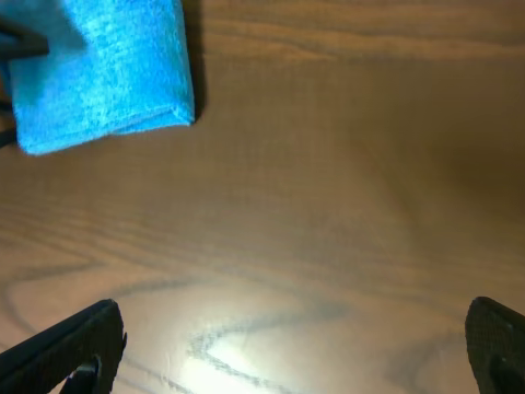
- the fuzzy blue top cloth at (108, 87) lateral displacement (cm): 13.8 to the left
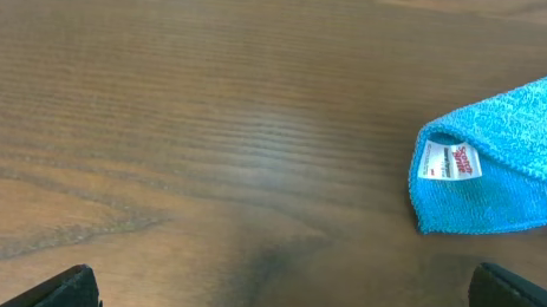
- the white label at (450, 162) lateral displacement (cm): 9.0 to the right
